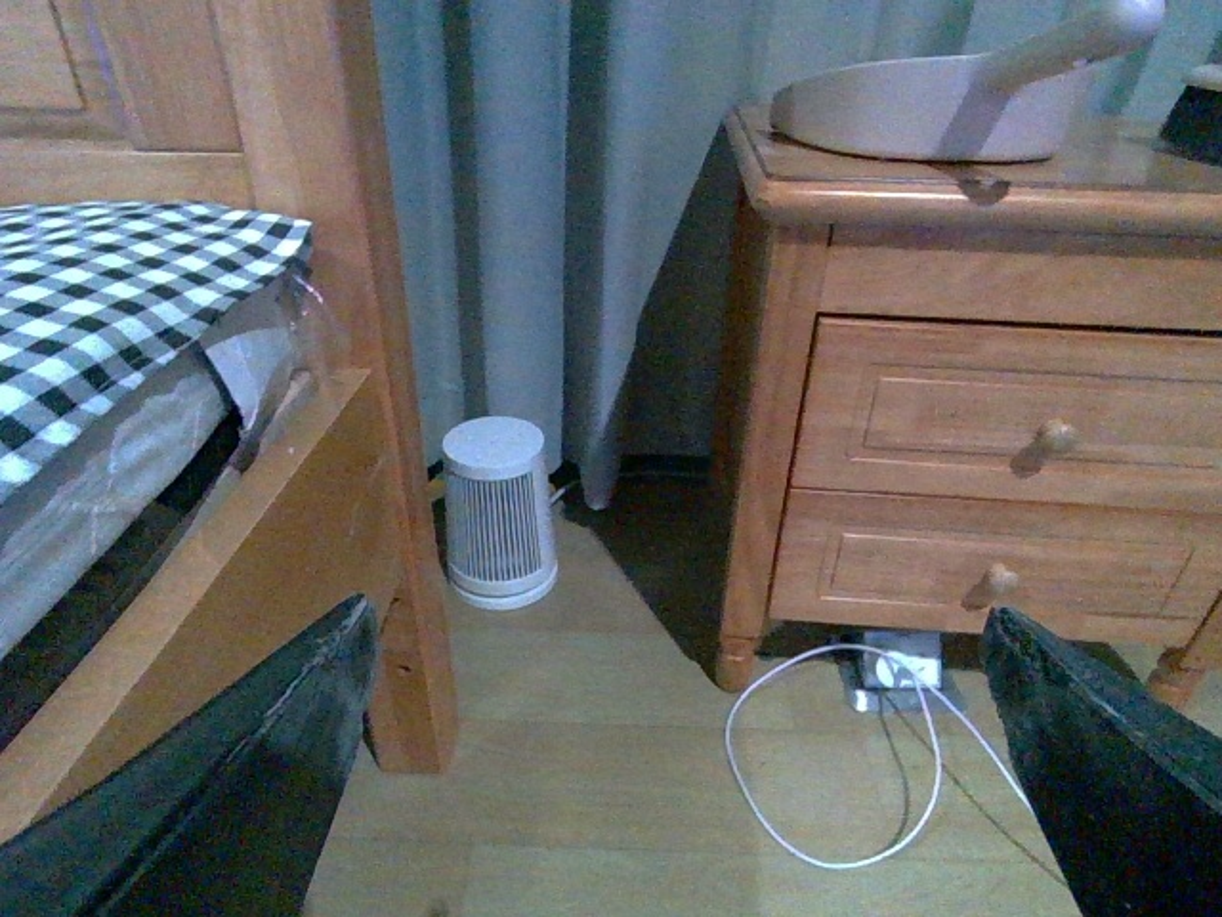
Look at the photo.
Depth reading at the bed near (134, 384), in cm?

29 centimetres

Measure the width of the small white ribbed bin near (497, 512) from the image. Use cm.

12 centimetres

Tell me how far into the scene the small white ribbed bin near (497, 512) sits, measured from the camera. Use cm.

87 centimetres

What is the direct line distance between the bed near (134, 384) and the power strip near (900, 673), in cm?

74 centimetres

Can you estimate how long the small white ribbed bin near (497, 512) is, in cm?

24 centimetres

